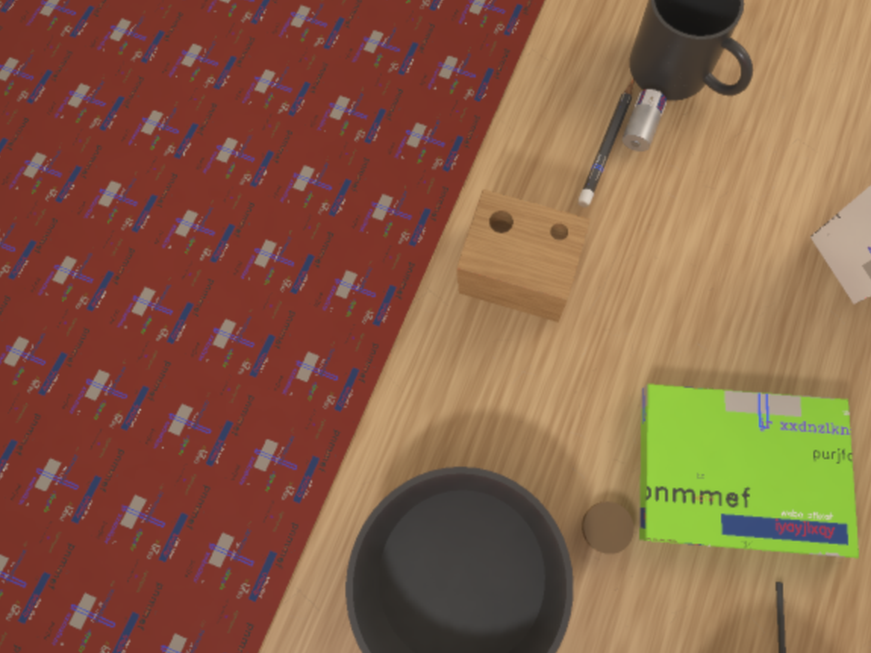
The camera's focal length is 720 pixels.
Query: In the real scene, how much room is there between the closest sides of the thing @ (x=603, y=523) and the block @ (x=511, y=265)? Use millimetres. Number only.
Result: 151
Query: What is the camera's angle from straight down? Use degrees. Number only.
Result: 15
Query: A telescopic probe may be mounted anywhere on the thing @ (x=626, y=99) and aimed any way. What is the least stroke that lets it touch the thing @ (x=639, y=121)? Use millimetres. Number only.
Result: 7
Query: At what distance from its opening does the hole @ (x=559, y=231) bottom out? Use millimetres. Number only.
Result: 10
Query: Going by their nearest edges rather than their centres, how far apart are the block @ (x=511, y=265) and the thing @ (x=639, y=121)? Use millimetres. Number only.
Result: 108
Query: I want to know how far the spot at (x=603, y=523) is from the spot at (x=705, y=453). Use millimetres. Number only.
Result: 96
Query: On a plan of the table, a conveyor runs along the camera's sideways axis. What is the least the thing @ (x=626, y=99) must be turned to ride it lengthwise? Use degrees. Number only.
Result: 67
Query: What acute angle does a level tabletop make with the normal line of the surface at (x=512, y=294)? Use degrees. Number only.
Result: 0
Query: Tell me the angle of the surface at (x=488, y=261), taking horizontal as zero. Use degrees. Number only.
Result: 0
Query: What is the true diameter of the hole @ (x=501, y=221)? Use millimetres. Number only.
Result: 19
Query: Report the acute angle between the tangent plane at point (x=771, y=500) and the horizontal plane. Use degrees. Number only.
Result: 0
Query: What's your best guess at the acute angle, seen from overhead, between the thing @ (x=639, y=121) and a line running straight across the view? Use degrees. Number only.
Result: 67
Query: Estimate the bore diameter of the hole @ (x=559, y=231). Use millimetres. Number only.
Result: 14
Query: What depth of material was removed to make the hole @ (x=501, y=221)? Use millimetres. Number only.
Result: 20
